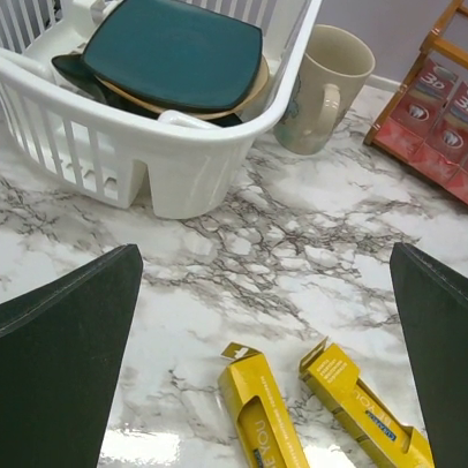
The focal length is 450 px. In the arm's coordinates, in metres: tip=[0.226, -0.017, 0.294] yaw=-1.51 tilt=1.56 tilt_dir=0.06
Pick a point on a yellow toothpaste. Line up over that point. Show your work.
Yellow toothpaste: at (393, 445)
Spot straight below the gripper: (181, 436)
Offset right in the picture ≈ 0.170 m
Offset up in the picture ≈ -0.005 m
Picture right, in the arm's axes = (cos(yaw), sin(yaw)) = (cos(-1.51), sin(-1.51)) = (0.061, -0.998)
Picture up, in the arm's axes = (-sin(yaw), cos(yaw)) = (0.998, 0.061)
Move = offset right × picture right + offset up × picture up = 0.170 × (0.061, -0.998) + (-0.005) × (0.998, 0.061) = (0.005, -0.170) m
Goal = tip + move = (0.226, -0.017) + (0.005, -0.170) = (0.231, -0.187) m
Distance to move = √(0.005² + (-0.170)²) = 0.170 m
Lined up already (within 0.02 m)? 0.170 ≥ 0.02, so no
